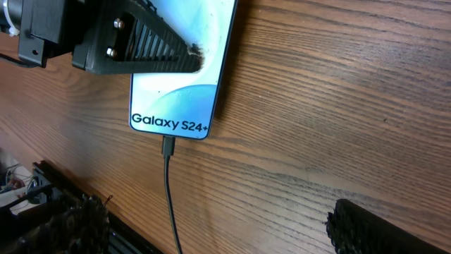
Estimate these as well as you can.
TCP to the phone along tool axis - 118 mm.
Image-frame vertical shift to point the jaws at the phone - Up.
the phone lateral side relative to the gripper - Left.
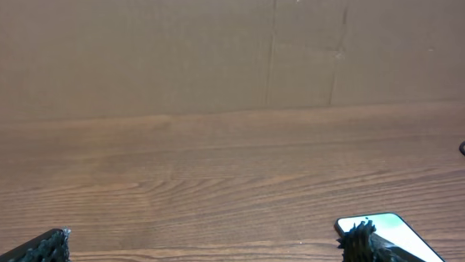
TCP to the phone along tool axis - 151 mm.
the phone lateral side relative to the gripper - Right.
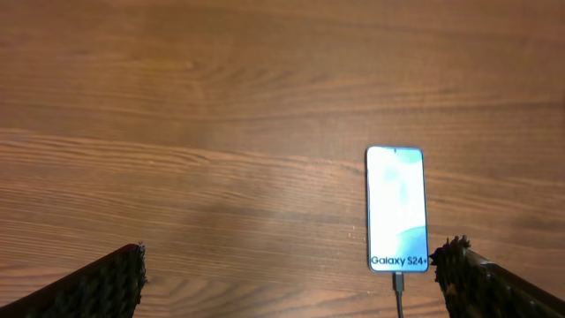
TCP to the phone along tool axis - 219 mm.
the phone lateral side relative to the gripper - Right.
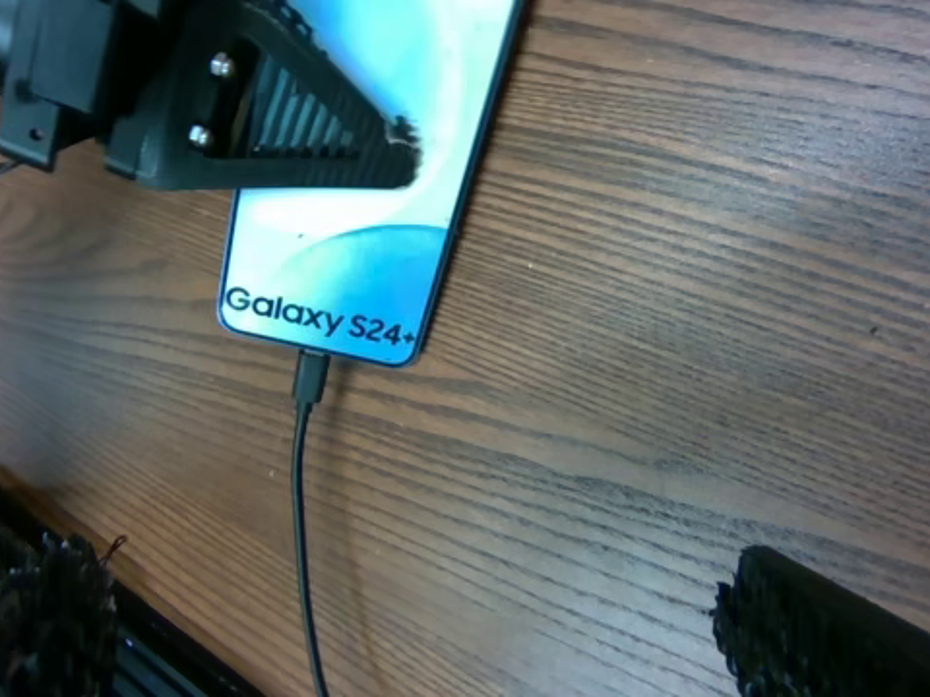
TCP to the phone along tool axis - 148 mm.
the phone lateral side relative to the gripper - Left.
